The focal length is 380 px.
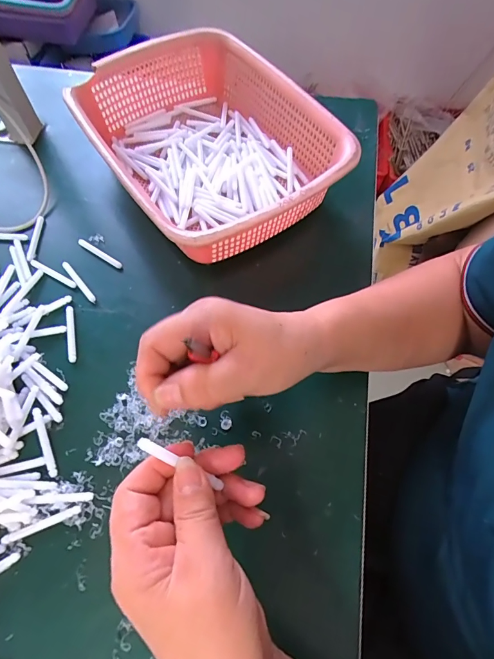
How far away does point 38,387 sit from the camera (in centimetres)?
33.4

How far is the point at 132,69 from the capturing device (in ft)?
1.437

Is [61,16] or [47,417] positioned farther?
[61,16]

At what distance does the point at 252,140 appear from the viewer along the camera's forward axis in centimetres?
45.6

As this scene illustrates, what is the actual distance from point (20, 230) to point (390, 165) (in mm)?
1170

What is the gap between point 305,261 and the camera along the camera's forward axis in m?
0.436

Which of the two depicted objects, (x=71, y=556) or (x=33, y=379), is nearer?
(x=71, y=556)

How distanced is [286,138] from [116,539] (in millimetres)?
432

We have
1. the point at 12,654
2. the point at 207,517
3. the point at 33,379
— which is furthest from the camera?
the point at 33,379

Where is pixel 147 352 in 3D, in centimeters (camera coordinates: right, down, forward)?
(-5.8, 1.4, 21.8)

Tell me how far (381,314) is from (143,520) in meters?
0.215

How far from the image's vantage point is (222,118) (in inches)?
18.78

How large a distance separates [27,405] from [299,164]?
1.241 ft

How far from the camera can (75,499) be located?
0.297m

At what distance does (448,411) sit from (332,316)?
243 mm

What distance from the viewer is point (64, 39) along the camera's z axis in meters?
1.101

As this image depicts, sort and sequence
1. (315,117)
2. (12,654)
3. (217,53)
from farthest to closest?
(217,53), (315,117), (12,654)

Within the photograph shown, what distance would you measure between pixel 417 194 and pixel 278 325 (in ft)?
3.483

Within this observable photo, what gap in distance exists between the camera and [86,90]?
420mm

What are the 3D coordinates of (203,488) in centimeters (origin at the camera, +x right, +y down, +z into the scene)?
(-2.4, 9.0, 21.2)

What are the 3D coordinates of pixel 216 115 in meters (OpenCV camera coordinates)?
(-0.039, -0.274, 0.482)

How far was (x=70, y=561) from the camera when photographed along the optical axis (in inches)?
11.11
